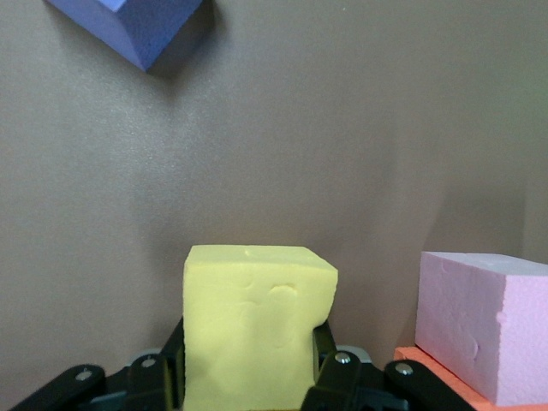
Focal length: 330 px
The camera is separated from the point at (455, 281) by eighteen centimetres.
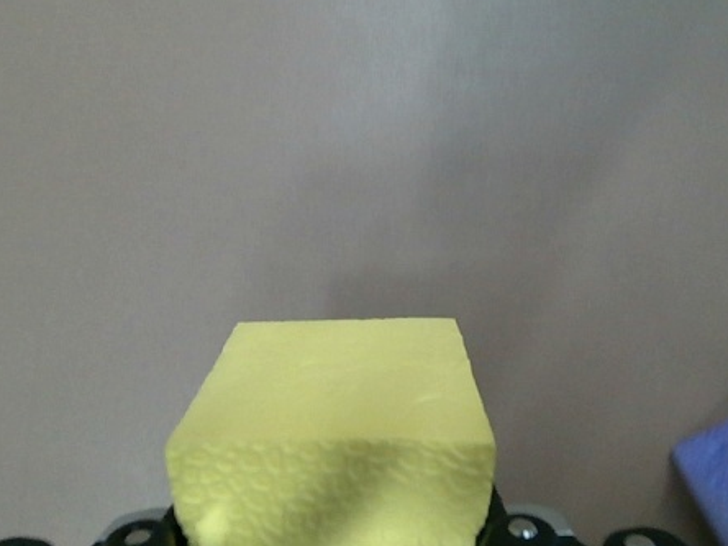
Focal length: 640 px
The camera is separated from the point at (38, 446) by thirty-three centimetres.
